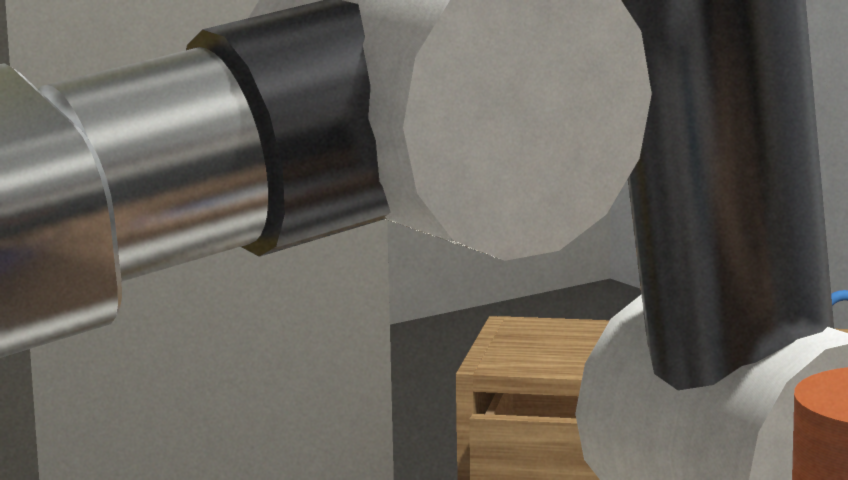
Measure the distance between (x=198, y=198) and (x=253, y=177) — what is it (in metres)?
0.02

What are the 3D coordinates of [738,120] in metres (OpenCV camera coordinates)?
(0.104, -0.040, 0.677)

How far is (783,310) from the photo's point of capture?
702 millimetres

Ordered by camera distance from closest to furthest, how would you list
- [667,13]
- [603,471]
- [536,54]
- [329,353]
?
[536,54] < [667,13] < [603,471] < [329,353]

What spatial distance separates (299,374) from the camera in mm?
1932

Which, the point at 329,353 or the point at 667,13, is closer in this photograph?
the point at 667,13

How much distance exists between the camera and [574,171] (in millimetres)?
592

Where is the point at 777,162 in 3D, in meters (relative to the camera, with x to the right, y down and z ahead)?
(0.119, -0.026, 0.685)

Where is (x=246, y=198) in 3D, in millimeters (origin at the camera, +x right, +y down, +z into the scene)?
(-49, -11, 562)

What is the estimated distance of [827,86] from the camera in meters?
4.26

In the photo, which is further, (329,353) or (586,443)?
(329,353)

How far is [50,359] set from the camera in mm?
1812

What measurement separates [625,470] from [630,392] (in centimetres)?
3.1

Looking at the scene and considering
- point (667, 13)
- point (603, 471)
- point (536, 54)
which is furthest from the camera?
point (603, 471)

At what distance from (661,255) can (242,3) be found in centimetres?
116.7

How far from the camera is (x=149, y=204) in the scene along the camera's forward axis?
546 millimetres

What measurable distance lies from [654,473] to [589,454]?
3.9cm

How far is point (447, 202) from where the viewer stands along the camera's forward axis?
569mm

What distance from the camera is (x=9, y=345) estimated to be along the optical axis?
1.737ft

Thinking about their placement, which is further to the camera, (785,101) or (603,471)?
(603,471)

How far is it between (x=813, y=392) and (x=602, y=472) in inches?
17.98

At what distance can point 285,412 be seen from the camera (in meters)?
1.93

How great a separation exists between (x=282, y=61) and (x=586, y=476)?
1.38 m
